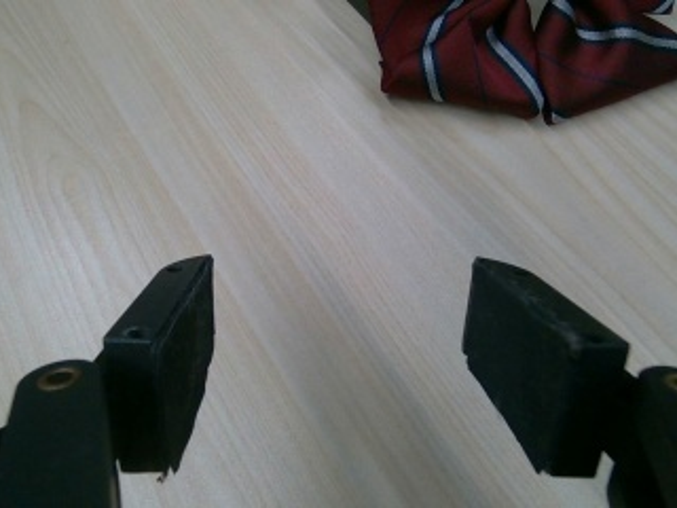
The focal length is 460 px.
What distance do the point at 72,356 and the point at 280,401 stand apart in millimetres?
84

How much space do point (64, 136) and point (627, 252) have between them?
0.807ft

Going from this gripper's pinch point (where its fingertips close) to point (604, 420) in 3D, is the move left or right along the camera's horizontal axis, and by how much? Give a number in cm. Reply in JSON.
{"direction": "right", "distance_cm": 4.1}

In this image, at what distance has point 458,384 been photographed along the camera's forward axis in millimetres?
172

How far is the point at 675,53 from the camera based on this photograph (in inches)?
7.84

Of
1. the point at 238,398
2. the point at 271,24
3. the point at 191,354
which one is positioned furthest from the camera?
the point at 271,24

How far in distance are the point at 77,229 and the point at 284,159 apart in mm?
95

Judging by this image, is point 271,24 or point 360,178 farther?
point 271,24

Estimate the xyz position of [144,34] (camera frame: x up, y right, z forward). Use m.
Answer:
(0.110, -0.097, 0.221)

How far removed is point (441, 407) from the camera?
169mm

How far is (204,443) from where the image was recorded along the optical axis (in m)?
0.163

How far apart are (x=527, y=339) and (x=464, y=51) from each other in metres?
0.146

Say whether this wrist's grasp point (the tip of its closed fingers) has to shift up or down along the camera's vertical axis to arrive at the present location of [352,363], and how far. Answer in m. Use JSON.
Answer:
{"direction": "down", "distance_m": 0.034}

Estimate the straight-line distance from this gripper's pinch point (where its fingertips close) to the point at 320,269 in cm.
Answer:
7.2

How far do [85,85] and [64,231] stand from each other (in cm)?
7.6

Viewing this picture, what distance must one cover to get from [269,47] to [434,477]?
197 millimetres

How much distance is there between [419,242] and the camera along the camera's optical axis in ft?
0.621

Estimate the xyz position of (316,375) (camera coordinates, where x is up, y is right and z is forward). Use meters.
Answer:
(-0.045, -0.009, 0.171)

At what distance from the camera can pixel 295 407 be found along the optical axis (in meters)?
0.168

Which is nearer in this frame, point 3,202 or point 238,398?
point 238,398

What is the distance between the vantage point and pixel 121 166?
0.198m

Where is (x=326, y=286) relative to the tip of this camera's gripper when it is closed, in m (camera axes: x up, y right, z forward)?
(-0.006, -0.003, 0.070)

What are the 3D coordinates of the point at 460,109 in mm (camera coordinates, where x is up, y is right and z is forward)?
(64, 53, 209)

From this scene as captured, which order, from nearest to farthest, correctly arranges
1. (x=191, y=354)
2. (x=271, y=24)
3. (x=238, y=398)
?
(x=191, y=354)
(x=238, y=398)
(x=271, y=24)

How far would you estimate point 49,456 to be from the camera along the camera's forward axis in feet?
0.165

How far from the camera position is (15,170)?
0.197 m
